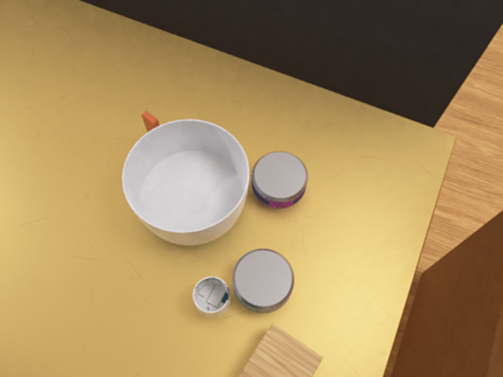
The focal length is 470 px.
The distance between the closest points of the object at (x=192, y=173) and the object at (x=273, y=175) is 8mm.
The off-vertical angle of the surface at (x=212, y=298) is 90 degrees.
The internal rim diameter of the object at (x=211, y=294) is 45mm.
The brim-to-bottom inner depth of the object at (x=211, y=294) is 36mm.
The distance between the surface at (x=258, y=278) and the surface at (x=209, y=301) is 78mm.
